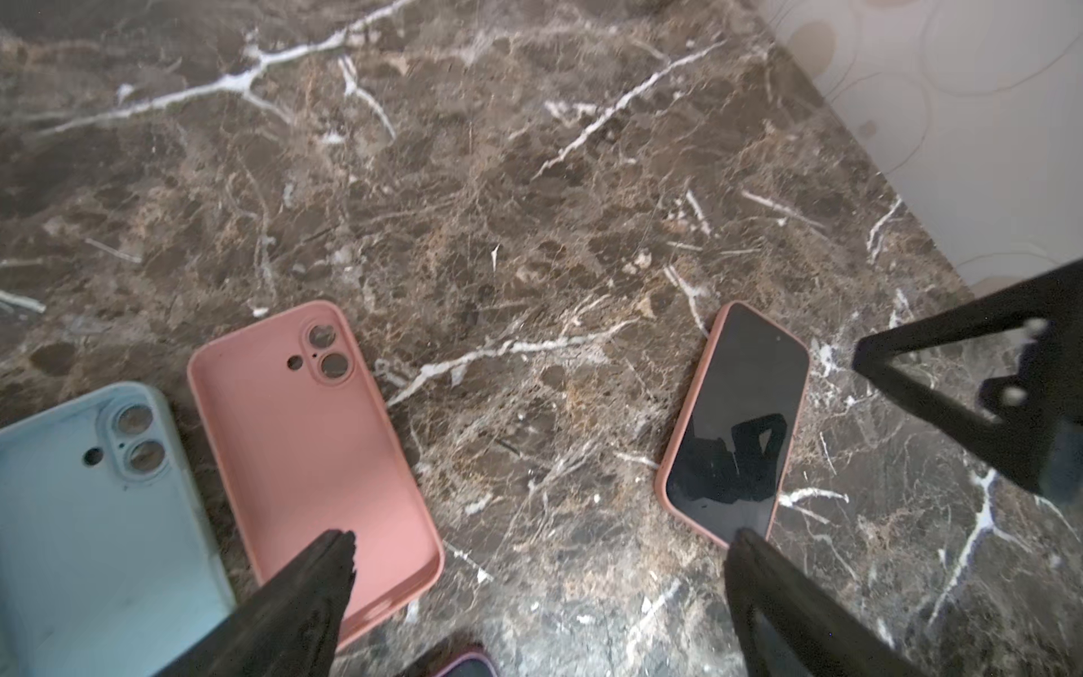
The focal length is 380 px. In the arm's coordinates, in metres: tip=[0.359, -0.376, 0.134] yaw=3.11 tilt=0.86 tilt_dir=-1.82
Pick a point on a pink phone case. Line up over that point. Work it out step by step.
Pink phone case: pixel (310, 459)
Going straight down, the gripper lands at: (479, 524)
Error right in the picture ≈ -0.086 m
Error up in the picture ≈ 0.030 m
Picture right, in the arm's axes = (cos(yaw), sin(yaw)) = (cos(3.11), sin(3.11)) = (-1.000, 0.032)
Picture up, in the arm's axes = (-sin(yaw), cos(yaw)) = (-0.032, -1.000)
Move = error right · picture right + error up · picture up = -0.086 · (-1.000, 0.032) + 0.030 · (-0.032, -1.000) = (0.085, -0.033) m
Goal = tip + move = (0.359, -0.376) + (0.085, -0.033) = (0.444, -0.409) m
Length of the move = √(0.085² + (-0.033)²) = 0.091 m
Lined up to begin with (within 0.02 m)? 0.091 ≥ 0.02, so no
